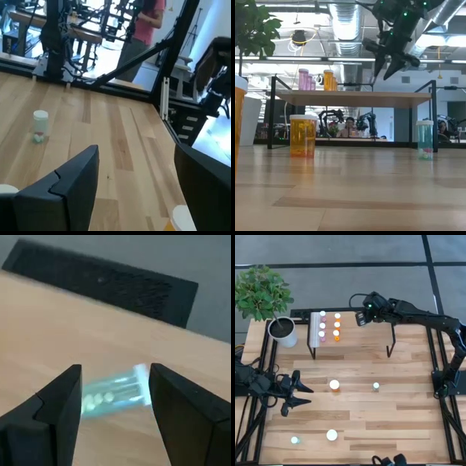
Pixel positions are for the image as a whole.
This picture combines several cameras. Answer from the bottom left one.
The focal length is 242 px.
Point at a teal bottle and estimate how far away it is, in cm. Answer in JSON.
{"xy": [113, 393], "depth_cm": 17.3}
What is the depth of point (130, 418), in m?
0.166
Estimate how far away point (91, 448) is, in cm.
16.2
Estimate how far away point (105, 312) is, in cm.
19.9
